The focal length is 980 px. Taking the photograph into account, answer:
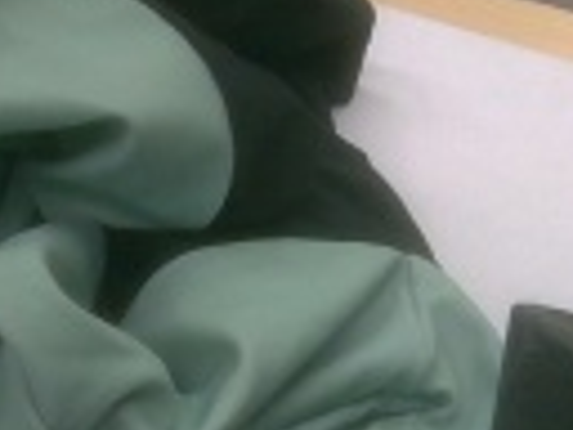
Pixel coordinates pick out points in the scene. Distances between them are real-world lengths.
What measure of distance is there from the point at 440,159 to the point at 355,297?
13.6 cm

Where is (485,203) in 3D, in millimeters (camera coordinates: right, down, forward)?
(60, -3, 328)

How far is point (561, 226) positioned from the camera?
0.323 m

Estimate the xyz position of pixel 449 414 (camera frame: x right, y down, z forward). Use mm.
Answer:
(35, 44, 223)

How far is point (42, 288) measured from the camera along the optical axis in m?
0.176

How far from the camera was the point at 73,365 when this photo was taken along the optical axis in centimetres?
17.5

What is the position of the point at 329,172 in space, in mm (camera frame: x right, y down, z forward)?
(9, -11, 260)

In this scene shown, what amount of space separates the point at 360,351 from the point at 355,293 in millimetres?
13

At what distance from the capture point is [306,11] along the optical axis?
33.1cm

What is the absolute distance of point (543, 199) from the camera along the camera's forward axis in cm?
33.5

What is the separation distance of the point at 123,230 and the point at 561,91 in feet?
0.735

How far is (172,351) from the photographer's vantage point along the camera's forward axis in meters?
0.203

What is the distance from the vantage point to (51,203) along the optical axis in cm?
20.3

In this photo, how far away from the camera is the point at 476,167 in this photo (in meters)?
0.346

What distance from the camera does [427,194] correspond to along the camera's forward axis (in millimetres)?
330

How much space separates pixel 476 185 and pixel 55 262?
0.589ft

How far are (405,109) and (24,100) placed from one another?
0.682ft
